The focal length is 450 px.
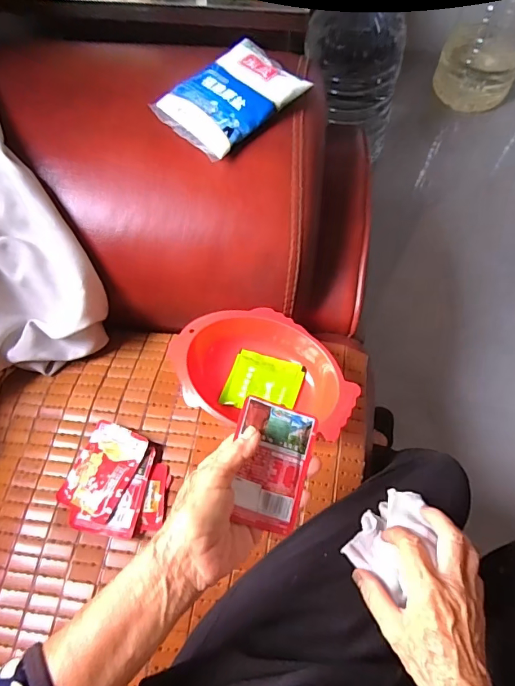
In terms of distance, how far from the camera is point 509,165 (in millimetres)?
1572

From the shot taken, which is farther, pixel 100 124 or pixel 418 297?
pixel 418 297

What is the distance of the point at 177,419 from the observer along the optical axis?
54.2 centimetres

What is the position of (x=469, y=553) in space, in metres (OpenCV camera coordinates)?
(0.183, 0.182, 0.386)

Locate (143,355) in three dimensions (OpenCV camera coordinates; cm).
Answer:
(-15.2, 1.7, 59.9)

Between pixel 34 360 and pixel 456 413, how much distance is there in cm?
87.8

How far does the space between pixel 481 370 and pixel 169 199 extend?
816mm

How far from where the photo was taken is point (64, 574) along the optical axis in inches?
18.55

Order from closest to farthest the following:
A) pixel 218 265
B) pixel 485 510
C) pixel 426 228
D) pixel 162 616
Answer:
pixel 162 616
pixel 218 265
pixel 485 510
pixel 426 228

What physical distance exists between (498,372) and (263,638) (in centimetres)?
84.1

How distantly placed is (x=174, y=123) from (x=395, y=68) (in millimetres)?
787

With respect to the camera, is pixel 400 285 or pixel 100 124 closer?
pixel 100 124

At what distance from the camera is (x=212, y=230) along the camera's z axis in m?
0.519

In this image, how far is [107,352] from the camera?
60.3cm

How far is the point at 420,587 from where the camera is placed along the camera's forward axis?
35.2cm

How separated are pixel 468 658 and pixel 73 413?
46.8cm

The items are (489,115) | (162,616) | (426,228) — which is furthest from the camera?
(426,228)

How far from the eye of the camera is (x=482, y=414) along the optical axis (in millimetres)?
993

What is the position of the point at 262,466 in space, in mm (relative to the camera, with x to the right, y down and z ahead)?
(4, 101, 366)

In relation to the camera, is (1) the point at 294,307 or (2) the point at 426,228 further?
(2) the point at 426,228

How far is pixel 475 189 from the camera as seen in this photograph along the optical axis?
160.4cm

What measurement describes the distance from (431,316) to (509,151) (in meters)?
0.918

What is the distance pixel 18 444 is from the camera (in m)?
0.541
